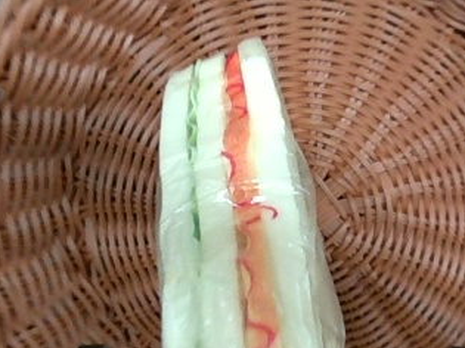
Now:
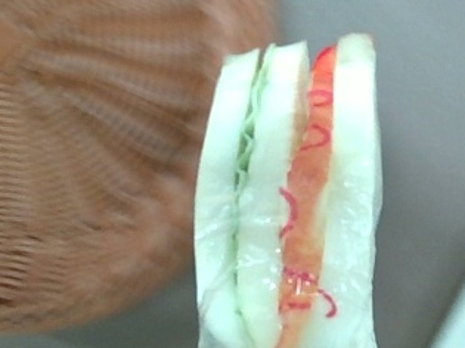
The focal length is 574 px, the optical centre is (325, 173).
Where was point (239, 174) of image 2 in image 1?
moved
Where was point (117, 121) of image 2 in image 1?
[418, 304]
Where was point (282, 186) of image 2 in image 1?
moved
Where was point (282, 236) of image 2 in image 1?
moved
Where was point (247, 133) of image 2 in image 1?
moved
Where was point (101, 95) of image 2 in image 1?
[406, 275]
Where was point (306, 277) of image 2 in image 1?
moved
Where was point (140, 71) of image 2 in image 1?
[454, 254]
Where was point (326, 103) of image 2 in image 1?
moved
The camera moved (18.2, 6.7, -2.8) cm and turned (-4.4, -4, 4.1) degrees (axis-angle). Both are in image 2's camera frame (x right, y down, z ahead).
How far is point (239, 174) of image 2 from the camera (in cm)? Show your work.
In image 1: it moved, so can't triangulate
Estimated depth ≈ 15.3 cm
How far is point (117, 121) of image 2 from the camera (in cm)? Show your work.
In image 1: (418, 304)
Lens distortion: small
Corrected for the turn = (418, 304) rotated by (4.4, 4, -4.1) degrees = (466, 252)
Parallax in x = 466 − 117 = 349 px
Pixels from centre = 466 − 325 = 141 px
Depth = (focal length × move right − pixels from centre × move ahead) / parallax = (574 × 18.2 − 141 × (-2.8)) / 349 = (10446.8 − (-394.8)) / 349 = 10841.6 / 349 = 31.1 cm
